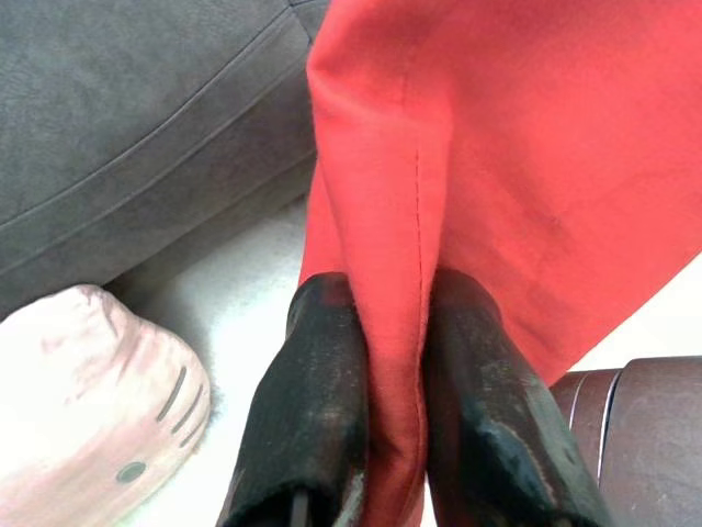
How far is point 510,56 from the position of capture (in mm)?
79

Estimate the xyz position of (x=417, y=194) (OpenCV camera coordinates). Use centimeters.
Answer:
(0.9, -1.0, 6.5)

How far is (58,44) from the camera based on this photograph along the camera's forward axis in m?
0.351

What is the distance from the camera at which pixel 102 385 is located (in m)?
0.460

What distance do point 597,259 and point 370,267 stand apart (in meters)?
0.064

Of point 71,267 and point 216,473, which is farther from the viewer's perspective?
point 216,473

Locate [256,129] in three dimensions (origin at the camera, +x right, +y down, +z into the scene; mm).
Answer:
(-96, -132, 434)

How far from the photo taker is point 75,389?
1.457 ft

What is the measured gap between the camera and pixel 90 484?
482mm

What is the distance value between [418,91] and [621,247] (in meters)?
0.063

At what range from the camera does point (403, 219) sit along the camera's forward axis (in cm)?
6.4

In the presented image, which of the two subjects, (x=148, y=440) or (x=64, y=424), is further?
(x=148, y=440)

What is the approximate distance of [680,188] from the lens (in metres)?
0.095

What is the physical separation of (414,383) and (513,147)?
0.052m

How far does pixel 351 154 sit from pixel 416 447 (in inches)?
1.77

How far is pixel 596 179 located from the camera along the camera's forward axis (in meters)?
0.093
